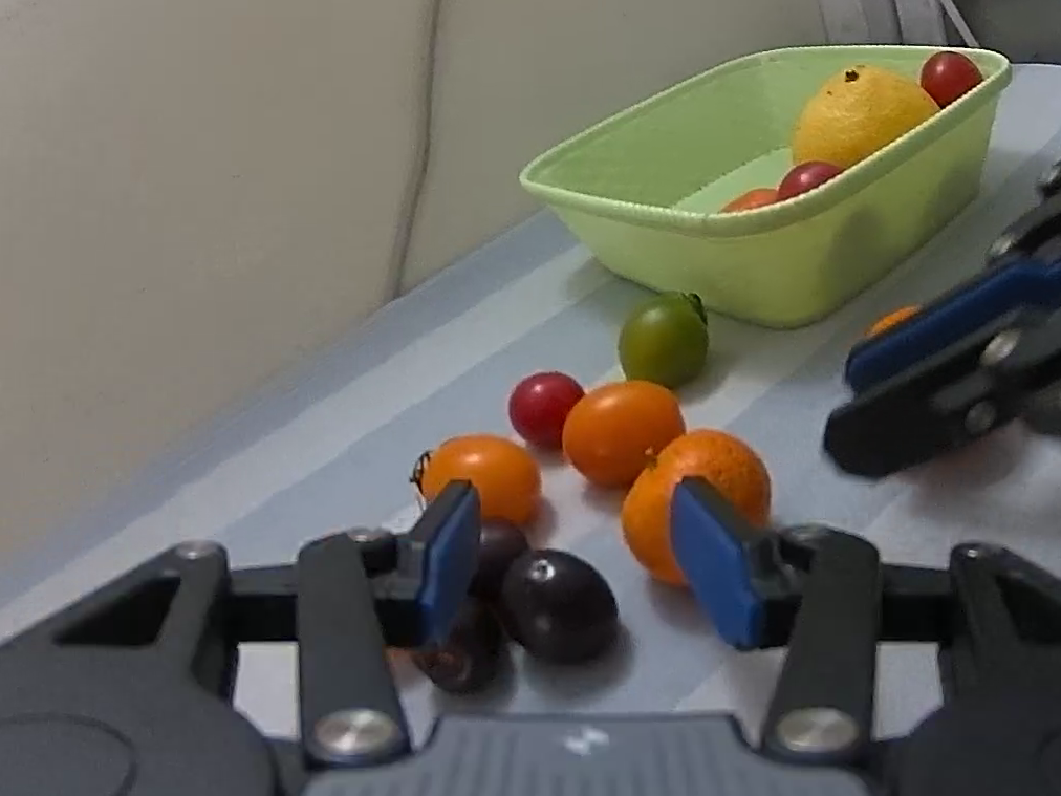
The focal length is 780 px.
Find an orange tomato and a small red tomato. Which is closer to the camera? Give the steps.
Orange tomato: at (615, 430), depth ≈ 21.8 cm
Small red tomato: at (540, 407), depth ≈ 25.0 cm
Depths: 21.8 < 25.0
Answer: orange tomato
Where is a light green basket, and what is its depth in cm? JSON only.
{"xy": [645, 179], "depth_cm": 39.0}
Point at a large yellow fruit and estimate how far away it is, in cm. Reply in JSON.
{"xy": [860, 108], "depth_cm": 27.8}
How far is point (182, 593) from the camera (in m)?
0.08
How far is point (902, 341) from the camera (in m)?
0.17
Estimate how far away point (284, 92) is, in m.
0.39
